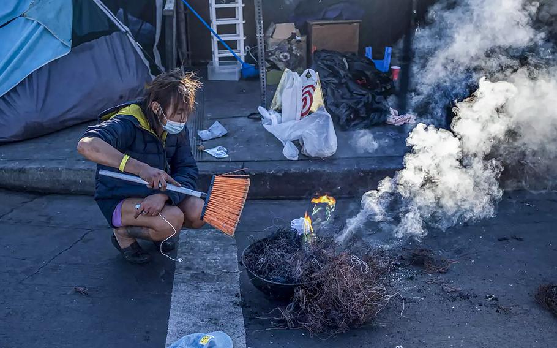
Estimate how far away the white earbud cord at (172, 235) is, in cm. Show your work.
Edges: (161, 213), (172, 260)
Actual span ≈ 39.1 cm
Span in the image = √((172 − 161)² + (260 − 213)²) = 48 px
Focal length ≈ 530 px
Distance = focal length × actual span / span in the image = 530 × 39.1 / 48 = 431.7 cm
